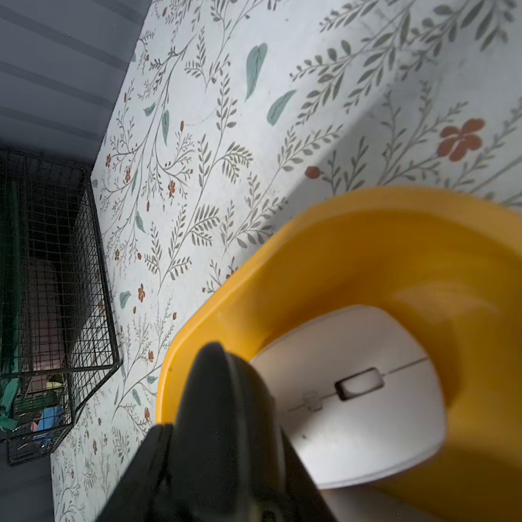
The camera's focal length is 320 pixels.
Where does the white mouse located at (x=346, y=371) sit, left or right, with respect to the gripper? Right.
Report the distance the white mouse lies ahead of the fingertips along the gripper's heading. ~2.9 cm.
